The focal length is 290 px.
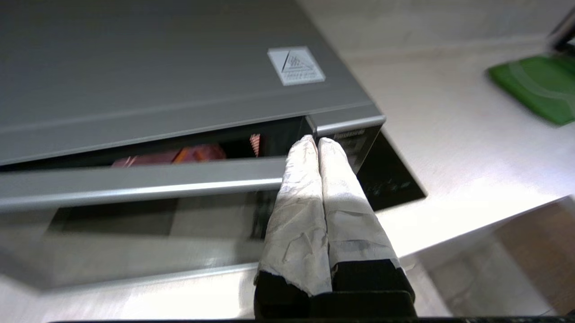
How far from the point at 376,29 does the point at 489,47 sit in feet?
1.808

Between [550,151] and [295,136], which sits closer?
[295,136]

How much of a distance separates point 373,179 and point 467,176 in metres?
0.263

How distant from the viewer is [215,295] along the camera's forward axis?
0.484m

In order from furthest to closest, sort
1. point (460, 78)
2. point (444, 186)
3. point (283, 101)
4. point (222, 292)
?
point (460, 78)
point (444, 186)
point (222, 292)
point (283, 101)

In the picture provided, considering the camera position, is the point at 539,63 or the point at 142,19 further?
the point at 539,63

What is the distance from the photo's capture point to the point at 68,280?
42.1 centimetres

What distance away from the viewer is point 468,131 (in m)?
0.825

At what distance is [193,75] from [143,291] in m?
0.362

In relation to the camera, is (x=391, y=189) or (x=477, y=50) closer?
(x=391, y=189)

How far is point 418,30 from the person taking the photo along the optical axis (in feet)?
3.077

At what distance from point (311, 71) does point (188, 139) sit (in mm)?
191

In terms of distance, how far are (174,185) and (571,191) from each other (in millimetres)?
987

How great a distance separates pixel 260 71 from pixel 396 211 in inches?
16.69

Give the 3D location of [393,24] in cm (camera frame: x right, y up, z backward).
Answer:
(32.0, 43.2, -88.3)

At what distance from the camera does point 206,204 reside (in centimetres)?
30.5

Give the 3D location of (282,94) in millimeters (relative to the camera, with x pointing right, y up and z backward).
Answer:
(-8, 87, -359)

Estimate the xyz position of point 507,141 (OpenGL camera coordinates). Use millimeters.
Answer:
(628, 68, -827)

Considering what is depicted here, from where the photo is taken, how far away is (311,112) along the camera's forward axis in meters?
0.348

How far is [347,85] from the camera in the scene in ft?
1.273

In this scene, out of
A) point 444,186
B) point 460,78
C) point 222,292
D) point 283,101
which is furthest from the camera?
point 460,78

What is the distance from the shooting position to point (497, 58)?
1083 mm

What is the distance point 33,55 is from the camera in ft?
1.096
